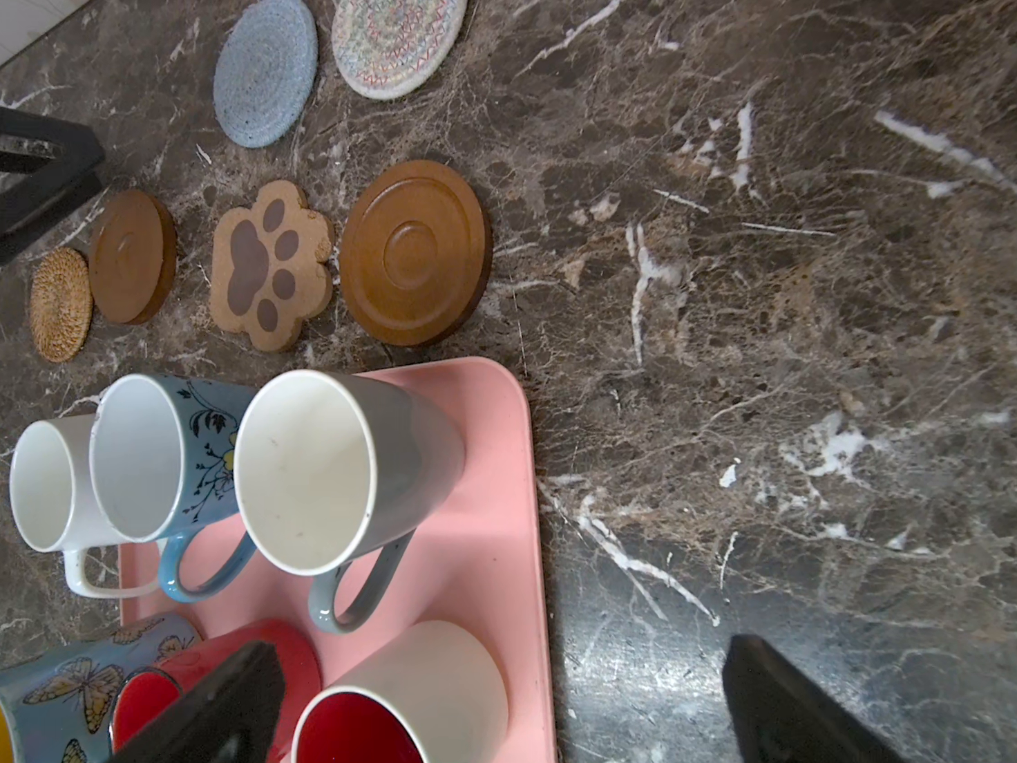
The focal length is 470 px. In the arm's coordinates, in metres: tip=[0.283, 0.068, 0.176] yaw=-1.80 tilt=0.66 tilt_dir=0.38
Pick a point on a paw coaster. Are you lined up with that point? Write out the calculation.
Paw coaster: at (271, 285)
Where the gripper would land if lowered straight down: (625, 516)
Gap right in the image ≈ -0.252 m
Gap up in the image ≈ 0.143 m
Image right, in the arm's axes = (cos(yaw), sin(yaw)) = (cos(-1.80), sin(-1.80)) = (-0.227, -0.974)
Image up, in the arm's axes = (-sin(yaw), cos(yaw)) = (0.974, -0.227)
Move = gap right × image right + gap up × image up = -0.252 × (-0.227, -0.974) + 0.143 × (0.974, -0.227) = (0.196, 0.213) m
Goal = tip + move = (0.283, 0.068) + (0.196, 0.213) = (0.479, 0.281) m
Distance to move = √(0.196² + 0.213²) = 0.289 m
Lined up (within 0.02 m)? 0.289 ≥ 0.02, so no
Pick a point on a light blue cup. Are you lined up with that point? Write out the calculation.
Light blue cup: at (146, 406)
Where the gripper would land if lowered straight down: (625, 516)
Gap right in the image ≈ -0.247 m
Gap up in the image ≈ 0.056 m
Image right, in the arm's axes = (cos(yaw), sin(yaw)) = (cos(-1.80), sin(-1.80)) = (-0.227, -0.974)
Image up, in the arm's axes = (-sin(yaw), cos(yaw)) = (0.974, -0.227)
Move = gap right × image right + gap up × image up = -0.247 × (-0.227, -0.974) + 0.056 × (0.974, -0.227) = (0.111, 0.228) m
Goal = tip + move = (0.283, 0.068) + (0.111, 0.228) = (0.394, 0.296) m
Distance to move = √(0.111² + 0.228²) = 0.254 m
Lined up (within 0.02 m)? 0.254 ≥ 0.02, so no
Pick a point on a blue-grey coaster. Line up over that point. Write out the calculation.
Blue-grey coaster: at (271, 52)
Where the gripper would land if lowered straight down: (625, 516)
Gap right in the image ≈ -0.254 m
Gap up in the image ≈ 0.311 m
Image right, in the arm's axes = (cos(yaw), sin(yaw)) = (cos(-1.80), sin(-1.80)) = (-0.227, -0.974)
Image up, in the arm's axes = (-sin(yaw), cos(yaw)) = (0.974, -0.227)
Move = gap right × image right + gap up × image up = -0.254 × (-0.227, -0.974) + 0.311 × (0.974, -0.227) = (0.361, 0.177) m
Goal = tip + move = (0.283, 0.068) + (0.361, 0.177) = (0.644, 0.245) m
Distance to move = √(0.361² + 0.177²) = 0.402 m
Lined up before the move (within 0.02 m)? 0.402 ≥ 0.02, so no
